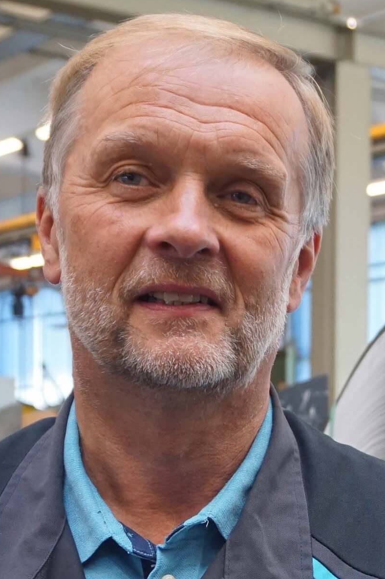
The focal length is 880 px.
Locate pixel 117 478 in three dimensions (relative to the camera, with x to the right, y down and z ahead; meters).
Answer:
(-0.12, 0.30, 1.42)

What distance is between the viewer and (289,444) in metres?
1.40

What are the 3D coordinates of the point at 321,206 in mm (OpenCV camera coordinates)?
(244, -156, 1677)

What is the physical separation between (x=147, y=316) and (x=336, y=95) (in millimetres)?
3743

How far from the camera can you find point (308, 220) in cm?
159

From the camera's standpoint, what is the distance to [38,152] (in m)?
10.0

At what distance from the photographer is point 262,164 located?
55.8 inches

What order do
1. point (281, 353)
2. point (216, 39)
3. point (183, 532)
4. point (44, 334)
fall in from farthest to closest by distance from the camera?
point (44, 334) → point (281, 353) → point (216, 39) → point (183, 532)

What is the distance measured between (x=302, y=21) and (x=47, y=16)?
1396 millimetres

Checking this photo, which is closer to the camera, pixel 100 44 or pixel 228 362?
pixel 228 362

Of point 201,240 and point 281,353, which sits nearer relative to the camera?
point 201,240

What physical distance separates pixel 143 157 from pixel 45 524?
58 centimetres

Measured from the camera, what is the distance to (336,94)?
4.80 meters

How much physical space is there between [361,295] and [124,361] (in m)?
3.75

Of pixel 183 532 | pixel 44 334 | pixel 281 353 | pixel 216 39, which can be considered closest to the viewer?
pixel 183 532

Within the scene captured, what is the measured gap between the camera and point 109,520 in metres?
1.34

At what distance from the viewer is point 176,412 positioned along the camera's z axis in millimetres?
1351

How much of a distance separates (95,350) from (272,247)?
0.32 metres

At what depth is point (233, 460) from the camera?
1406 mm

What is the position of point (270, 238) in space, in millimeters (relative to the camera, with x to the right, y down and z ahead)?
(125, -82, 1417)

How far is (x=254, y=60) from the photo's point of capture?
1522mm

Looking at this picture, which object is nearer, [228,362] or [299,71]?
[228,362]

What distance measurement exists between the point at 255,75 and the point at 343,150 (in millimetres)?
3447
